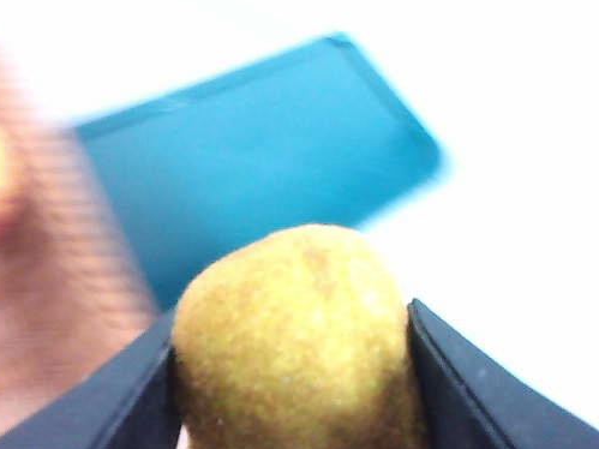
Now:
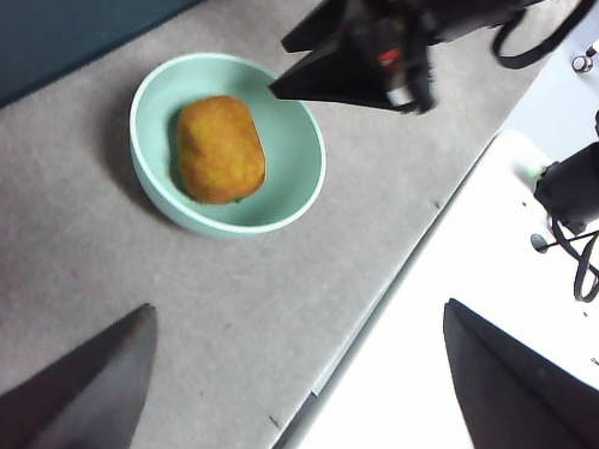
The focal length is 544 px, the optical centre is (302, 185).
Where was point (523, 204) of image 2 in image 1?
out of view
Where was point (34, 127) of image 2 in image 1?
hidden
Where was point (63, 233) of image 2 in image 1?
out of view
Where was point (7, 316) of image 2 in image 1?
out of view
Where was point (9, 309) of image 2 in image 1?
out of view
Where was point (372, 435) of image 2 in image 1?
out of view
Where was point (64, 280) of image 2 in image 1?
out of view
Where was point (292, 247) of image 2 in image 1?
out of view
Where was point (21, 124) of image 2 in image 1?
hidden
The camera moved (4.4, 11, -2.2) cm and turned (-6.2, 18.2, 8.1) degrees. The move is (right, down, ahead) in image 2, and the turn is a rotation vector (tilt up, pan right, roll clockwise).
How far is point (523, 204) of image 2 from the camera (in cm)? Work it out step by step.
In image 1: out of view, so can't triangulate
Depth by eye ≈ 49.7 cm
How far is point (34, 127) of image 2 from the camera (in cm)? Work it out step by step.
In image 1: hidden, so can't triangulate
Depth by eye ≈ 32.7 cm
